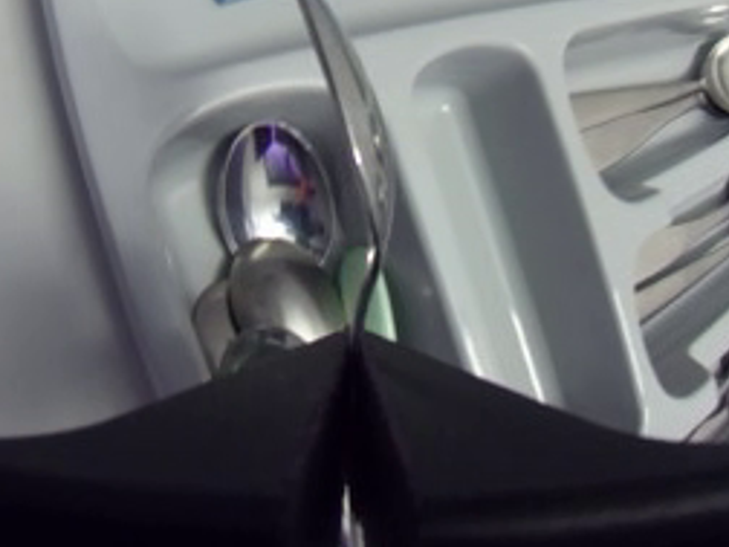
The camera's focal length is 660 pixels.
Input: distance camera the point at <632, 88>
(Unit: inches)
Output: Approximately 10.0 inches.
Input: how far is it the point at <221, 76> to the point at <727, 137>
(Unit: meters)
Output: Approximately 0.223 meters.
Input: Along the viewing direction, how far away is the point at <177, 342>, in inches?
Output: Approximately 5.3 inches.
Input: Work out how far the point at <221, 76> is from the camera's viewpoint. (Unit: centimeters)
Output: Approximately 13.8 centimeters.
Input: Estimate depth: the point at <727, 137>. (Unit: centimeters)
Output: Approximately 25.2 centimeters.
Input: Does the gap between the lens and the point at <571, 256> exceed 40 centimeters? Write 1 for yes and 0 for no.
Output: 0
